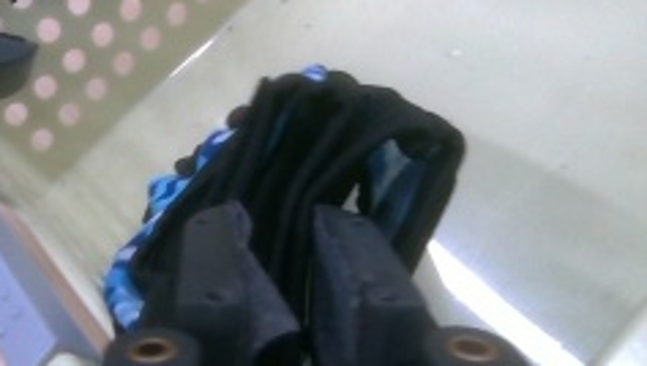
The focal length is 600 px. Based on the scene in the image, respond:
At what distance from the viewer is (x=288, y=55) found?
0.240 m

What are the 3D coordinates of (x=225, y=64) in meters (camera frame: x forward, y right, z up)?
(0.247, -0.041, 0.049)

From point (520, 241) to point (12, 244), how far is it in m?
0.133

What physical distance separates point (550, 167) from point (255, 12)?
138 mm

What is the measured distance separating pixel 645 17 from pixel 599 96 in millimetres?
33

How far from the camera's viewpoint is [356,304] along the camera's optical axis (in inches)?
2.88

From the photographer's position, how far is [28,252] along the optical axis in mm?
120

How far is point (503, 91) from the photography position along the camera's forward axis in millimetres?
205

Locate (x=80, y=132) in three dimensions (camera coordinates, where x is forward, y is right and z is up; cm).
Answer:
(23.3, -10.0, 2.1)

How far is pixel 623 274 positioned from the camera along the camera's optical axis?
0.540ft

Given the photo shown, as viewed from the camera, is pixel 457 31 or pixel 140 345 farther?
pixel 457 31

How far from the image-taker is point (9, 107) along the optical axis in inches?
8.17

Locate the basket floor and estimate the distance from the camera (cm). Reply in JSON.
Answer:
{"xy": [599, 91], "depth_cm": 19.6}

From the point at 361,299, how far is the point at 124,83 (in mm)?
194

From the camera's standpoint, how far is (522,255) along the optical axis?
0.174 m

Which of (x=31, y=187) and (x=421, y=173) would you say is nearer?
(x=421, y=173)

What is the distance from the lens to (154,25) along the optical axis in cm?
23.6

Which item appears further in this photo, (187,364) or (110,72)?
(110,72)
